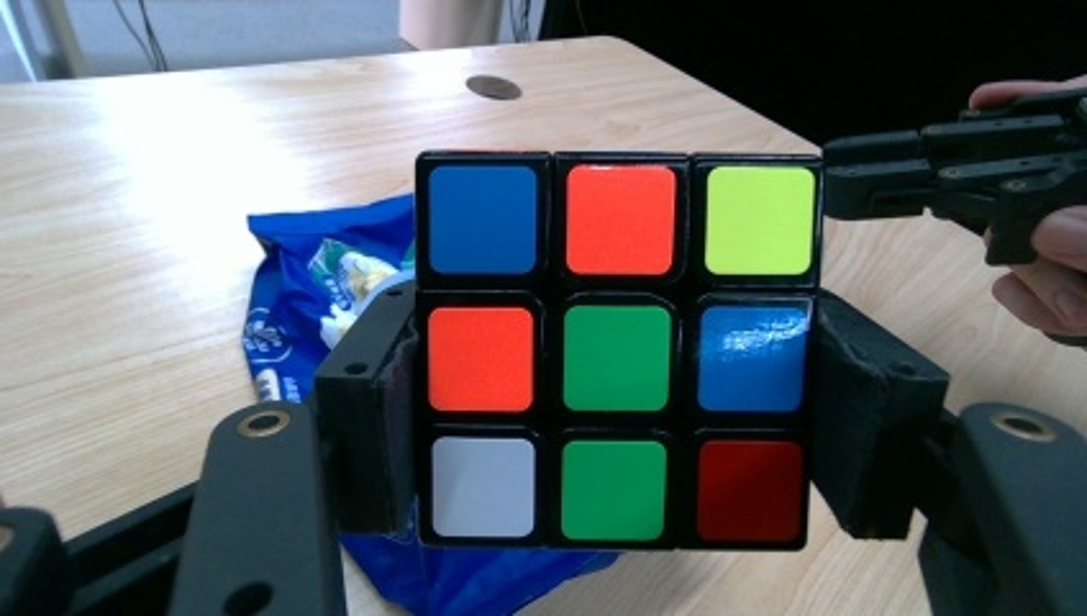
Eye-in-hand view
Query: How far is the puzzle cube from me, looking through this camera?
(a) 0.086 meters
(b) 0.160 meters
(c) 0.046 meters
Result: (a)
Query: How wide does the puzzle cube measure?
(a) 0.021 meters
(b) 0.102 meters
(c) 0.061 meters
(d) 0.036 meters
Result: (c)
